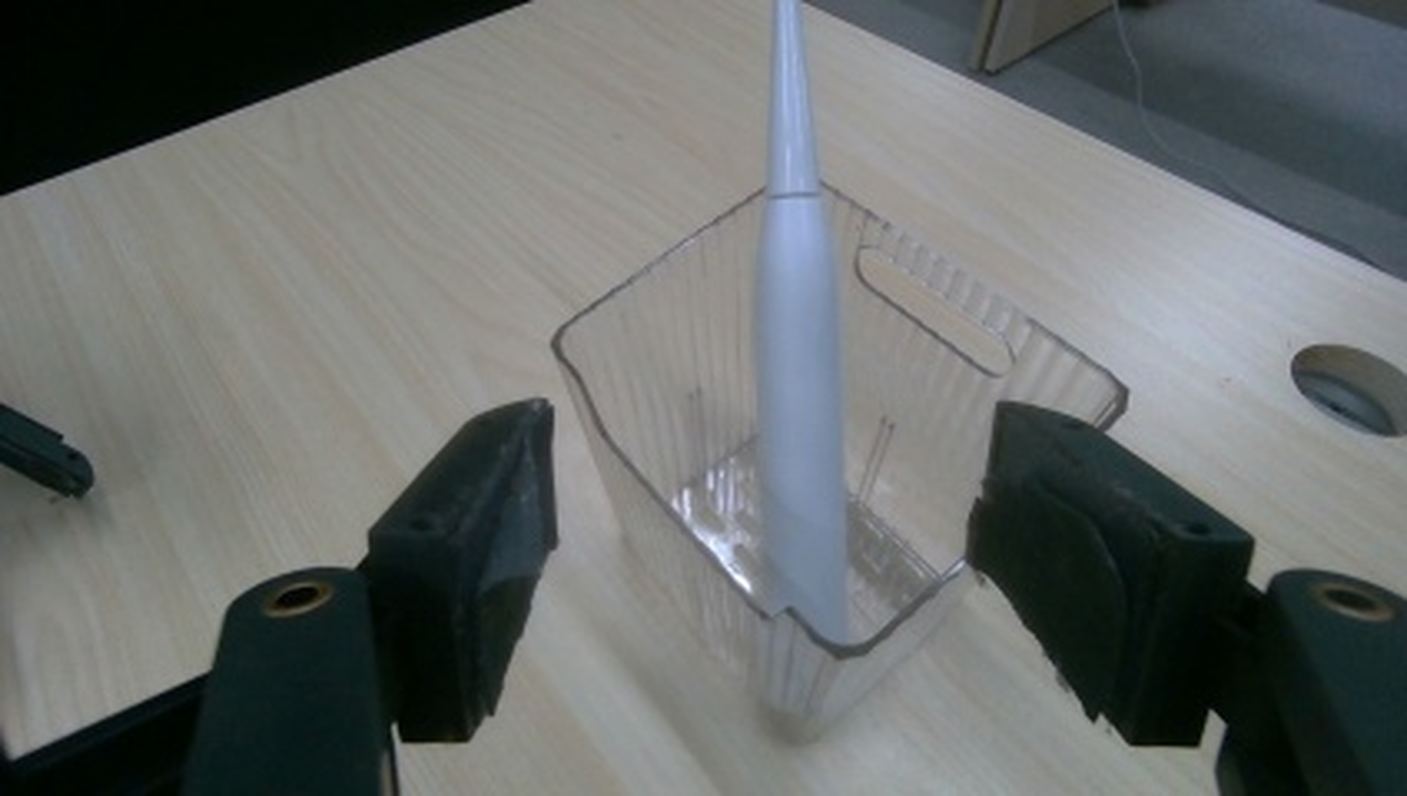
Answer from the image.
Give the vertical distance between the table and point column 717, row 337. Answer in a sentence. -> It's 2.8 in up.
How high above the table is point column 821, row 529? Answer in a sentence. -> It's 2.5 in up.
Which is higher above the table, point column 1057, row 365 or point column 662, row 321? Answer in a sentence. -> It's point column 1057, row 365.
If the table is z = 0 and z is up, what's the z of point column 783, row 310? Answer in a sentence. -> It's 4.1 in up.
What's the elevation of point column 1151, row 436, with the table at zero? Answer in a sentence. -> Its height is 0.0 in.
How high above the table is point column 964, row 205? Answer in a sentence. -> Its height is 0.0 in.
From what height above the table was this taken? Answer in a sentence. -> The camera is at 9.5 in.
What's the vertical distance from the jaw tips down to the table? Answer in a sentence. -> The drop is 5.8 in.
